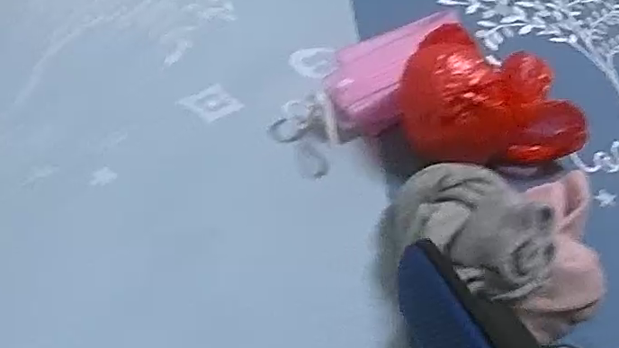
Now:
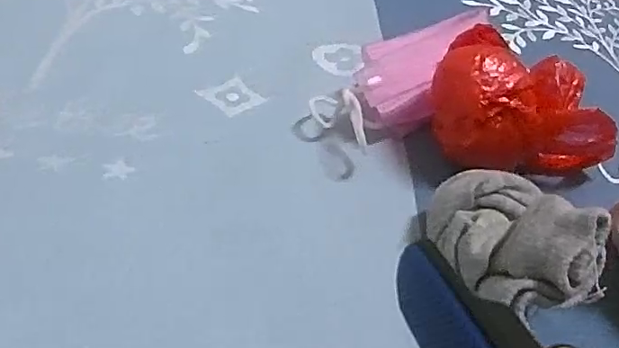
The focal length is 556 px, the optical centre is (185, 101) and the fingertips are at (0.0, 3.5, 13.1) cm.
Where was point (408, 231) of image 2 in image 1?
[377, 226]
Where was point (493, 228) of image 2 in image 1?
[451, 219]
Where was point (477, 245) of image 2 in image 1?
[435, 237]
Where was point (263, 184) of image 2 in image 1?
[240, 186]
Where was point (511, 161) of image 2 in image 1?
[481, 154]
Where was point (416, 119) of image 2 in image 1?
[387, 117]
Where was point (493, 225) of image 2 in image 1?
[451, 216]
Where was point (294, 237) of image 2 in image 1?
[269, 236]
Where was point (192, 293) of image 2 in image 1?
[173, 294]
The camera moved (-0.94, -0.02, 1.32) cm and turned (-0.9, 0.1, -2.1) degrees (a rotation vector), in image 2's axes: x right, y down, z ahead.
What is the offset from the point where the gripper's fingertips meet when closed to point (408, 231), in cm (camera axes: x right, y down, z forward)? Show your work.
Match in image 1: (377, 226)
Lens distortion: too large to triangulate
Depth ≈ 19.2 cm
Right of the camera ≈ 8.3 cm
Down from the camera ≈ 4.9 cm
Offset = (right, down, depth) − fingertips = (8.3, 4.9, 19.2) − (0.0, 3.5, 13.1) = (8.3, 1.4, 6.1) cm
Between the fingers? no
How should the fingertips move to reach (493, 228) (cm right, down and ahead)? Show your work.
Match in image 1: (451, 219)
Lens distortion: too large to triangulate
Depth ≈ 15.1 cm
Right of the camera ≈ 9.6 cm
Down from the camera ≈ 4.0 cm
Offset = (right, down, depth) − fingertips = (9.6, 4.0, 15.1) − (0.0, 3.5, 13.1) = (9.6, 0.5, 2.0) cm
Between the fingers? no
